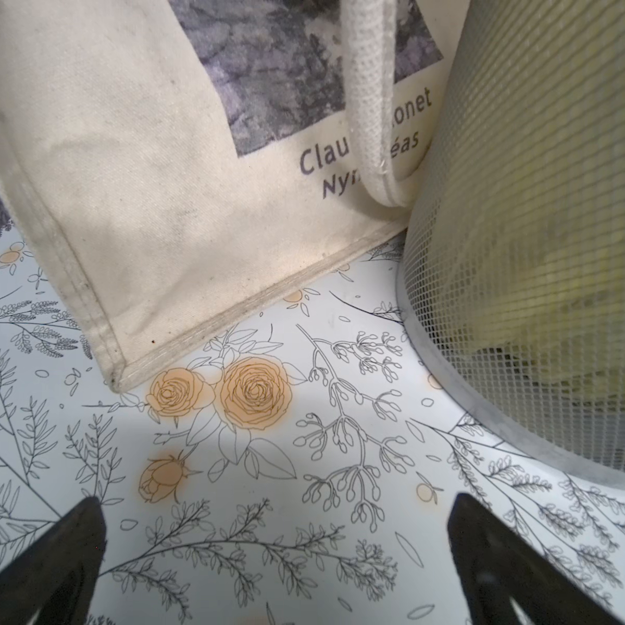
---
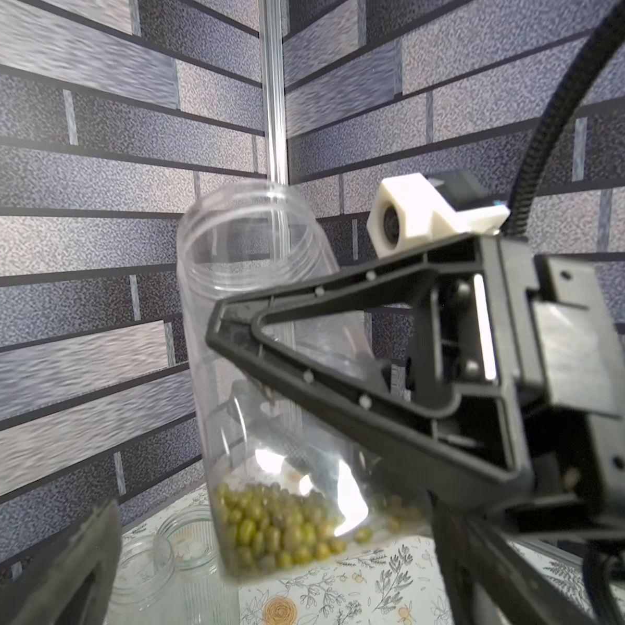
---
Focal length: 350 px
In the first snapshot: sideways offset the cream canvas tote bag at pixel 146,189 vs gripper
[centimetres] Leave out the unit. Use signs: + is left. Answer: 5.4
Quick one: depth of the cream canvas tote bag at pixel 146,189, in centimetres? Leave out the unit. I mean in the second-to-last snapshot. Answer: 15.0
